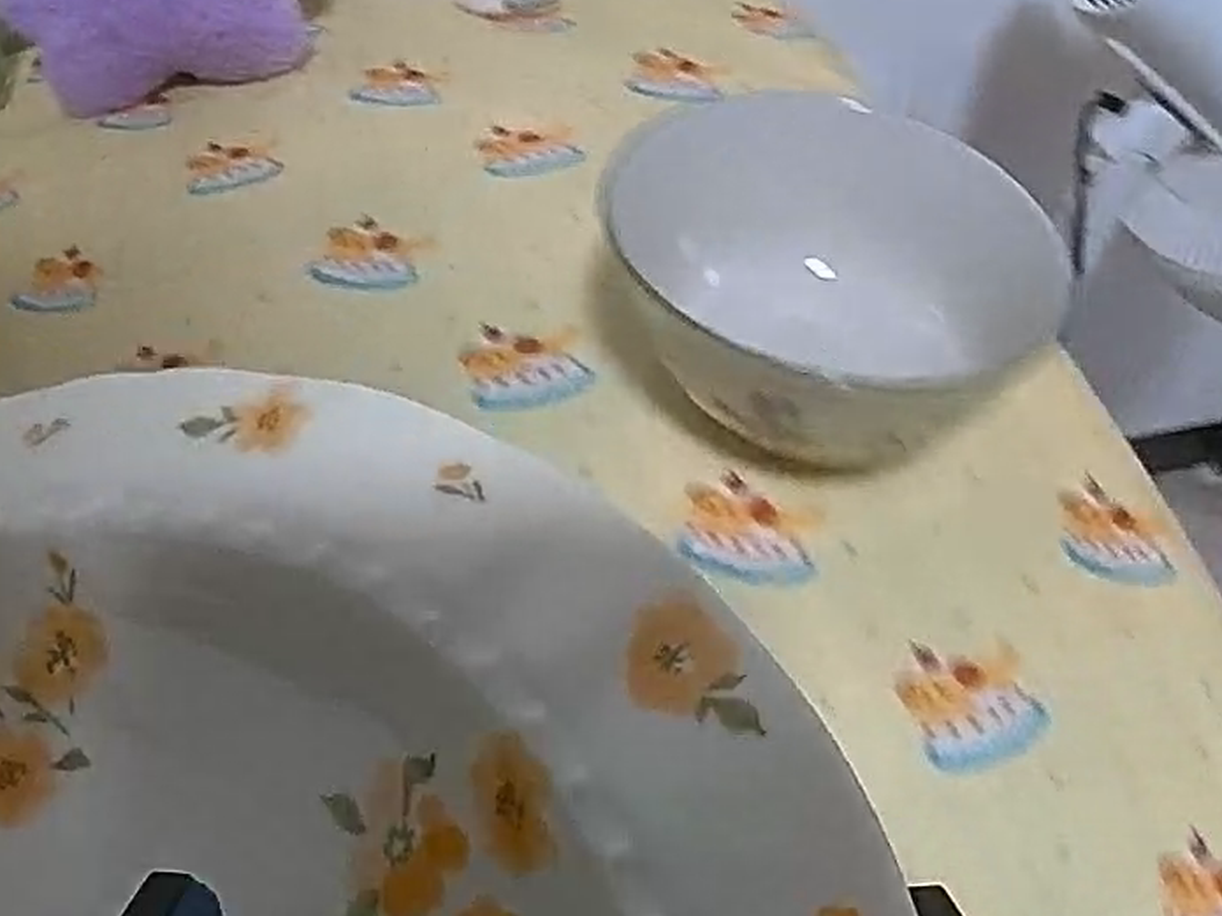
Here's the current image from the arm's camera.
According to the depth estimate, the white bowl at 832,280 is 32 cm from the camera.
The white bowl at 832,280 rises 7 cm from the table.
